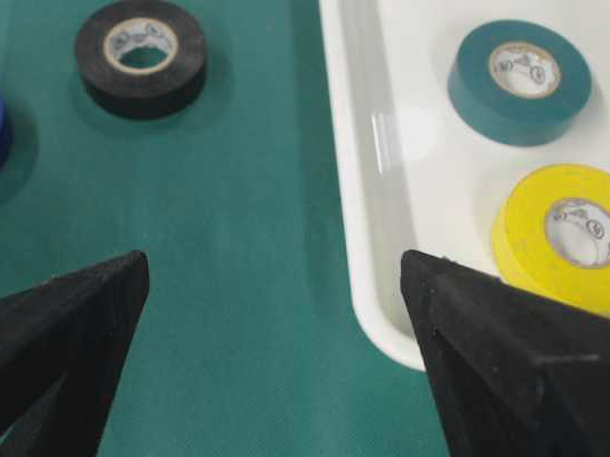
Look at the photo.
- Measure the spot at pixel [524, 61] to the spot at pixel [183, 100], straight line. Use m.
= 0.179
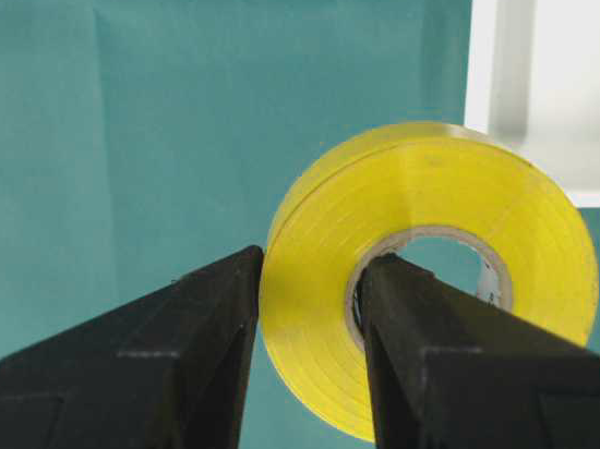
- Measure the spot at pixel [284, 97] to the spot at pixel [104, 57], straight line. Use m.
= 0.084
